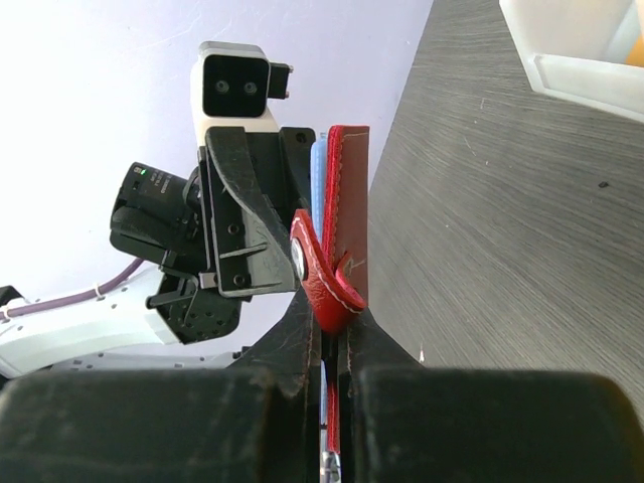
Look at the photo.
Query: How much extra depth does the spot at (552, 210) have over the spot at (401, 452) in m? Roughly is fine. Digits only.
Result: 0.25
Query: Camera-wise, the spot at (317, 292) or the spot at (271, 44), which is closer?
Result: spot at (317, 292)
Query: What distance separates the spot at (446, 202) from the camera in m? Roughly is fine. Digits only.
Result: 0.43
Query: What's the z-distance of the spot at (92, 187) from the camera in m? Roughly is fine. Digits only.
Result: 0.69
